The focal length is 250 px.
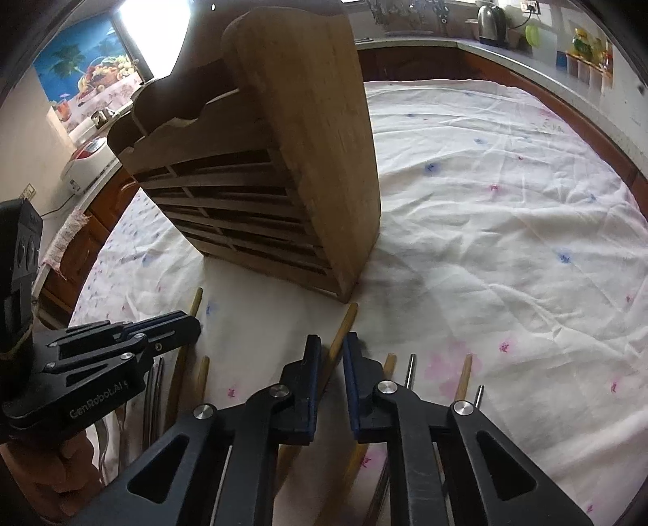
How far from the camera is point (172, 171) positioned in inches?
3.92

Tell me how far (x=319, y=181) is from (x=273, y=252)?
2.18 inches

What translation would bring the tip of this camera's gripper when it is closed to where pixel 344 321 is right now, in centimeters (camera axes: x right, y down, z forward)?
(0.7, -1.2, 0.6)

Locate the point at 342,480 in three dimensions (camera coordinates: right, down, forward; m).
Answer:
(0.006, 0.097, 0.089)

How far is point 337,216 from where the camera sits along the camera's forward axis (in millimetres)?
104

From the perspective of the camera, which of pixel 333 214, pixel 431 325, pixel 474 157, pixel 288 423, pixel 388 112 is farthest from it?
pixel 388 112

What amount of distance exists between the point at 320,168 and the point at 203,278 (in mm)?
147

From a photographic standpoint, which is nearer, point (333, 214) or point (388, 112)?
point (333, 214)

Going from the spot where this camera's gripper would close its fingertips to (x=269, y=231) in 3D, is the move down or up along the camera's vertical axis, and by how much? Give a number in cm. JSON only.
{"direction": "up", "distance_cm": 5.7}

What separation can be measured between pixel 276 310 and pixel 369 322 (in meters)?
0.057

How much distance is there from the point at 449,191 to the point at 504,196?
1.84 inches

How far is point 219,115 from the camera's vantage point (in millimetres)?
60

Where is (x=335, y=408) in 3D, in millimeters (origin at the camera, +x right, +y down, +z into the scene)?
(3, 65, 112)

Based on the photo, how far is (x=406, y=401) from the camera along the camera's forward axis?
0.224ft

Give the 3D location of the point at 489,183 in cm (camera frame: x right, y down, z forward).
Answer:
(13.0, -7.6, 16.2)

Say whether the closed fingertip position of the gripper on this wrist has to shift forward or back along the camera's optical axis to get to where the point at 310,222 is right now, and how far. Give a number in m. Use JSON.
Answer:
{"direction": "back", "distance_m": 0.036}

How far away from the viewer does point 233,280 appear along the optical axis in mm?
172

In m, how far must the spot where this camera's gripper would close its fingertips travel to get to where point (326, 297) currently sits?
0.030

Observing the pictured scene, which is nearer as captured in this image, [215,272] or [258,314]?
[258,314]

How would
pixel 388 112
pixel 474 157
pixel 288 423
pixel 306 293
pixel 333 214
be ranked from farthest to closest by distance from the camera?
pixel 388 112 → pixel 474 157 → pixel 306 293 → pixel 333 214 → pixel 288 423

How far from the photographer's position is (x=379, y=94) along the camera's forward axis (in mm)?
295

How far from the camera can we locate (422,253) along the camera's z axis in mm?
145

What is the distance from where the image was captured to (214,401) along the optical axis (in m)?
0.127

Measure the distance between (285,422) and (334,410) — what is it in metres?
0.053

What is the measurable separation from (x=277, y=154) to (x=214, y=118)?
0.085 ft

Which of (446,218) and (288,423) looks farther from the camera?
(446,218)

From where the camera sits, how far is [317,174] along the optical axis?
82 mm
